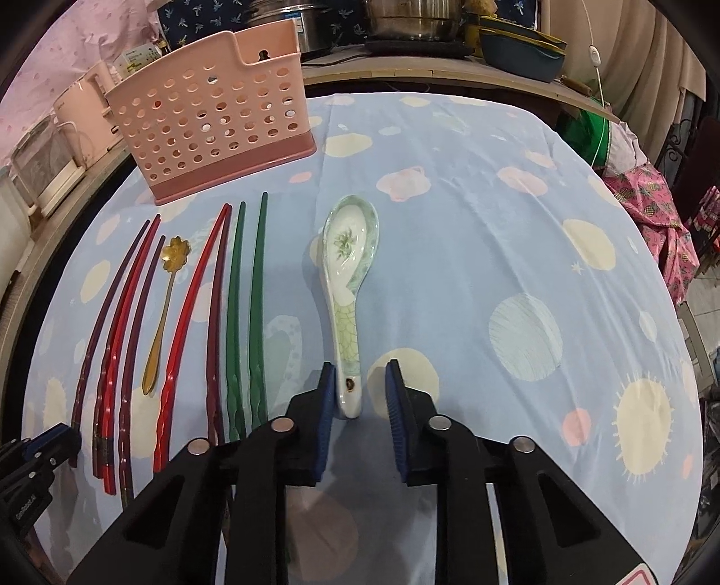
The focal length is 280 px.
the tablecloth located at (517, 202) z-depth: 7.1 inches
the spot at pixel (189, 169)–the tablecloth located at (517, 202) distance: 11.4 inches
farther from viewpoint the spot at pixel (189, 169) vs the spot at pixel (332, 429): The spot at pixel (189, 169)
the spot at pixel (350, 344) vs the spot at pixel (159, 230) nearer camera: The spot at pixel (350, 344)
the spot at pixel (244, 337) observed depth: 5.5 inches
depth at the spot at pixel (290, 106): 7.6 inches
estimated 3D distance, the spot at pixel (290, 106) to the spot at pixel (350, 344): 8.3 inches
